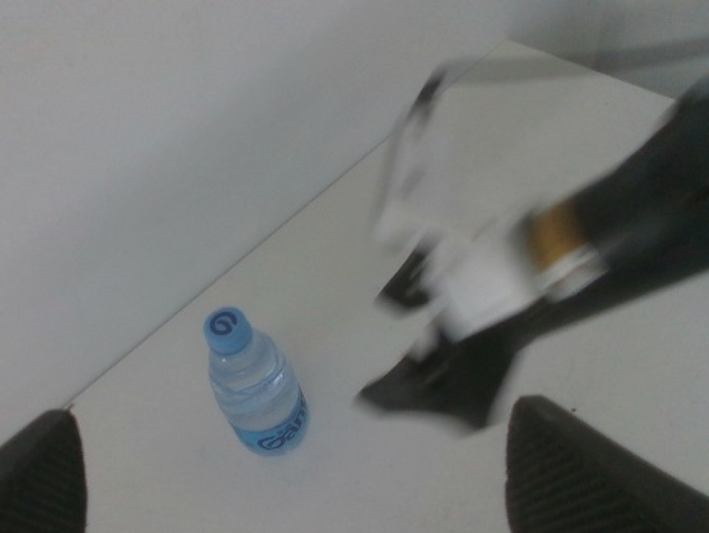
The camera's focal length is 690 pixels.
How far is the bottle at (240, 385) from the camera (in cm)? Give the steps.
Real size ≈ 6.2 cm
Edges: (215, 399), (287, 362)
Apparent size = √((287 − 215)² + (399 − 362)²) = 81 px
Distance from the camera = focal length × real size ÷ apparent size = 690 × 6.2 ÷ 81 = 52.8 cm
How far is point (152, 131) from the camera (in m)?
0.584
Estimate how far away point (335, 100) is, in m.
0.719
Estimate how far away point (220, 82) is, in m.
0.605
